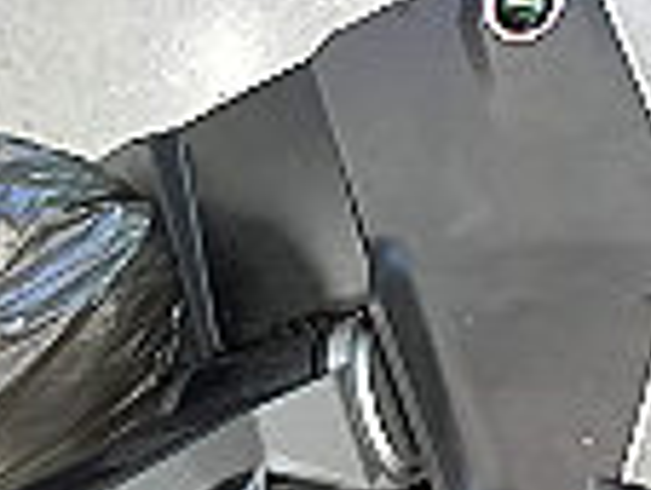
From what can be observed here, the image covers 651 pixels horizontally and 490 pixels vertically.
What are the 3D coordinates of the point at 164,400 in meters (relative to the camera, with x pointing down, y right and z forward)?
(0.117, -0.120, 0.397)

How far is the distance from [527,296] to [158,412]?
0.942ft

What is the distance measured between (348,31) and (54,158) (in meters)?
0.257

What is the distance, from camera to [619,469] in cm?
35.4

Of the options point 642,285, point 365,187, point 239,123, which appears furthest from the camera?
point 239,123

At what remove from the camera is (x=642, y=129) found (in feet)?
1.166

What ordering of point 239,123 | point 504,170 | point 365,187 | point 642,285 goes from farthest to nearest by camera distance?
point 239,123, point 365,187, point 504,170, point 642,285

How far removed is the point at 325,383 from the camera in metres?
0.348

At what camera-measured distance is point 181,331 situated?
1.621 ft

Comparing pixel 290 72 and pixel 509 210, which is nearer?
pixel 509 210

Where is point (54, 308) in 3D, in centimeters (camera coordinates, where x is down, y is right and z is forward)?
(4.1, -17.1, 34.1)

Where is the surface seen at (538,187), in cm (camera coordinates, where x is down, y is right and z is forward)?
(-4.4, 16.1, 38.5)

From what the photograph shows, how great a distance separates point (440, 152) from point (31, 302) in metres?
0.308

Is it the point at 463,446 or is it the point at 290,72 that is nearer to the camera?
the point at 463,446

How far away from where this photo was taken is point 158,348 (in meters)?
0.377

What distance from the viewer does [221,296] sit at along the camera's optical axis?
51.8 cm

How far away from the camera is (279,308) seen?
0.486m

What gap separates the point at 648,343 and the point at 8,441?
421 millimetres

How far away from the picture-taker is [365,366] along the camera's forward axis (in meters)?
0.369

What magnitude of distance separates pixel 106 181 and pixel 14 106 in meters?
0.574

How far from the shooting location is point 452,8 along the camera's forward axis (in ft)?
1.356

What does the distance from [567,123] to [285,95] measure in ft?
0.809

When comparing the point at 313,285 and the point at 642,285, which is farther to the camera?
the point at 313,285
